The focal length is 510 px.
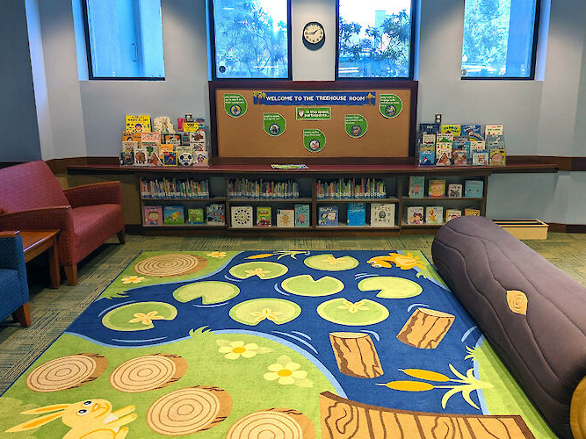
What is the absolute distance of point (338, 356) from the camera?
10.5ft

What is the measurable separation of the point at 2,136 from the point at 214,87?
2272mm

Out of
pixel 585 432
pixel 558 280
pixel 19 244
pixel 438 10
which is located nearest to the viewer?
pixel 585 432

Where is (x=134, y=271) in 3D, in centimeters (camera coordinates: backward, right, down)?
(-481, -146, 49)

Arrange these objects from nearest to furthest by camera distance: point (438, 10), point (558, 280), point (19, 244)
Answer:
point (558, 280) → point (19, 244) → point (438, 10)

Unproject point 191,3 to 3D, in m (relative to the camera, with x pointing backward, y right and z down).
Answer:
(-5.72, -1.12, -2.39)

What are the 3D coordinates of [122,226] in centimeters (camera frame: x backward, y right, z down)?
(-558, -183, 7)

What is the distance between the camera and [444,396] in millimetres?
2765

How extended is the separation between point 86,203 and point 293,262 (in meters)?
2.26

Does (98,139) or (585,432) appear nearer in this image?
(585,432)

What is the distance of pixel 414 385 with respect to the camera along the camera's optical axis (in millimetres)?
2881

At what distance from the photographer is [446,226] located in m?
4.46

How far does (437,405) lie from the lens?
2694 mm

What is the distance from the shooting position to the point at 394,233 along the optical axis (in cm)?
589

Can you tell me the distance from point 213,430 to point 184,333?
1120mm

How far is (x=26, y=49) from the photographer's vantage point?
210 inches

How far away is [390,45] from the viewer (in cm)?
591

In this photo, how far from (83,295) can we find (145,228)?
5.95 feet

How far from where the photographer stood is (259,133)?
600 cm

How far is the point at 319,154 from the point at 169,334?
3.16 m

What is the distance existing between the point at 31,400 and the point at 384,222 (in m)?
4.06

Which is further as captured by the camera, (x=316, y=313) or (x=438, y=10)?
(x=438, y=10)

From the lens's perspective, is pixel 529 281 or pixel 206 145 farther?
pixel 206 145
